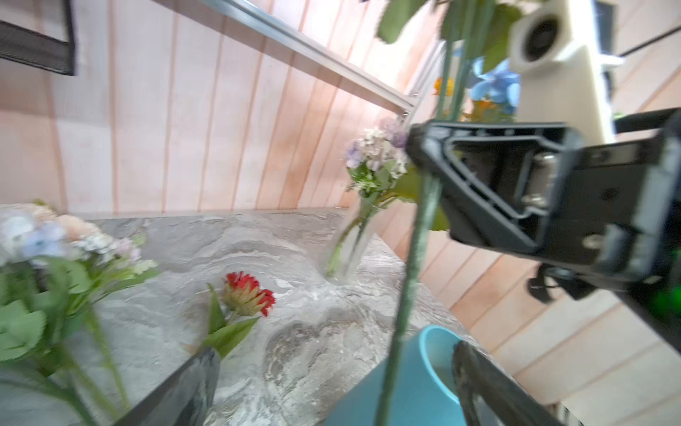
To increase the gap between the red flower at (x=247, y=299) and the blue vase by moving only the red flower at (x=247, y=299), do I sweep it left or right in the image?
left
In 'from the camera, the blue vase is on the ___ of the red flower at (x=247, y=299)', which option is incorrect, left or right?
left
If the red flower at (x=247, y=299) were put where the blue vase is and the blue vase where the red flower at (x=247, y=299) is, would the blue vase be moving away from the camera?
yes
